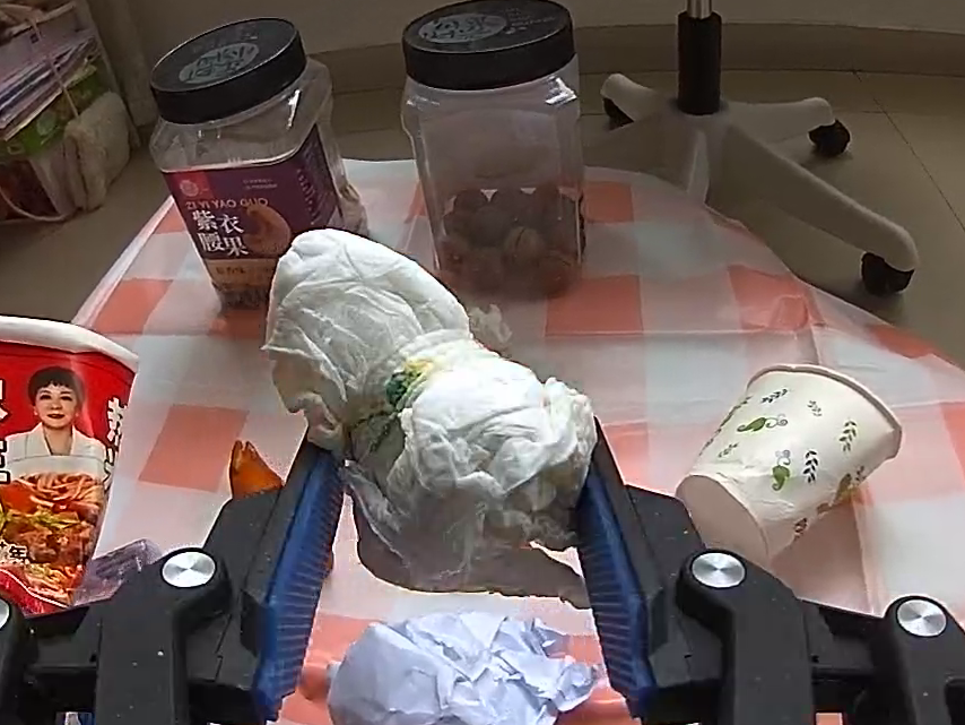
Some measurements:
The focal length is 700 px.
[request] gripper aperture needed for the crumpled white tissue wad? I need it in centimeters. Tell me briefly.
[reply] 4.8 cm wide.
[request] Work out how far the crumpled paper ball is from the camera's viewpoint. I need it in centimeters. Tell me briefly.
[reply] Roughly 18.4 cm from the viewpoint.
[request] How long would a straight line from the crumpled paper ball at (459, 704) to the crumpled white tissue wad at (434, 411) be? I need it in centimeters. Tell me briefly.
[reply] roughly 14.2 cm
